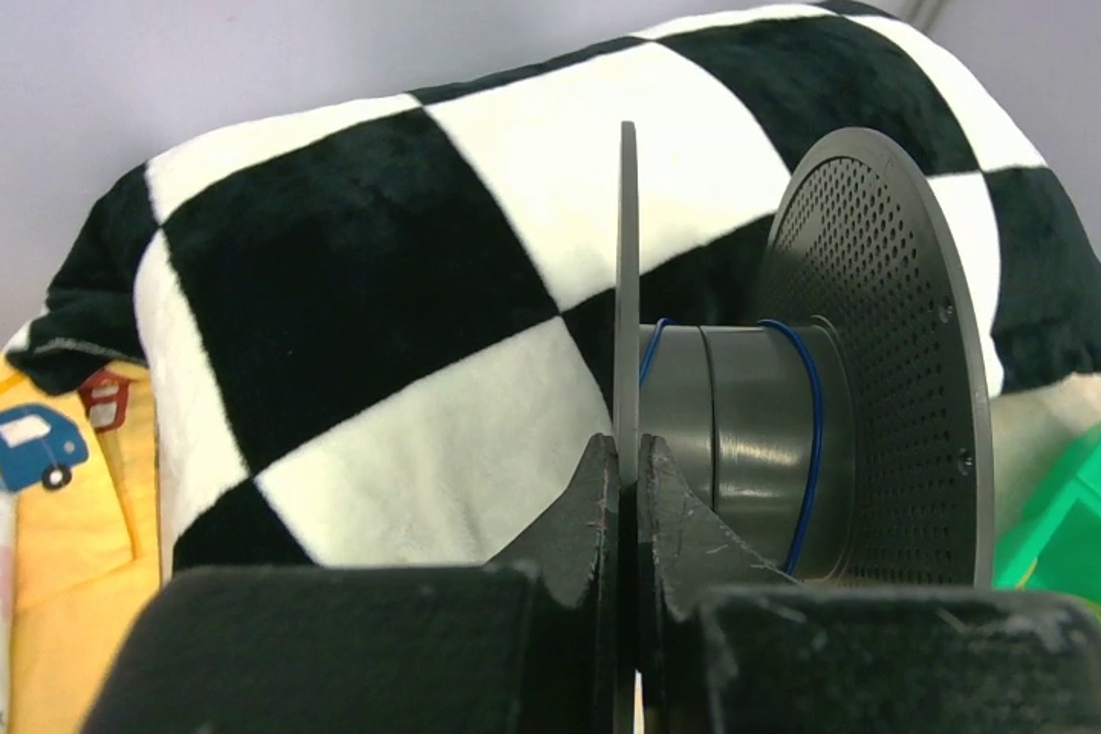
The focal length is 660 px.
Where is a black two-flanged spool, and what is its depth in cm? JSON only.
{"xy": [863, 306], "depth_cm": 16.9}
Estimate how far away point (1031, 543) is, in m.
0.397
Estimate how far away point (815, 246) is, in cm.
20.1
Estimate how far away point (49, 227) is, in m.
0.417
